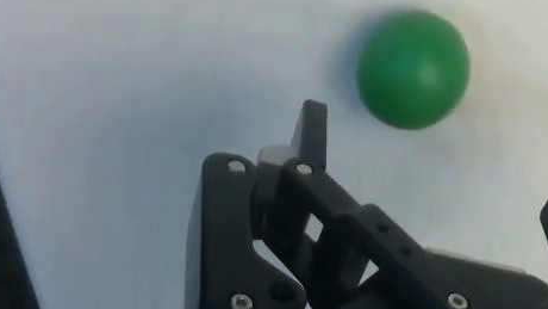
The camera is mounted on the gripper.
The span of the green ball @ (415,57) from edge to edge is 1.6 in.
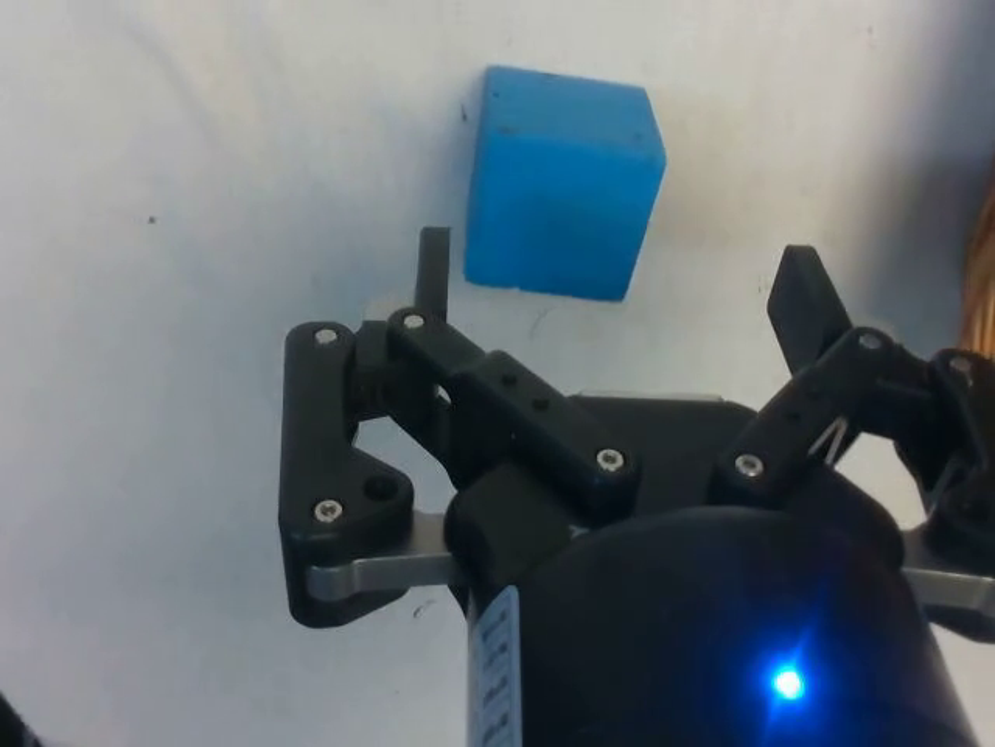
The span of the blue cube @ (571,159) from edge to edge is 2.0 in.
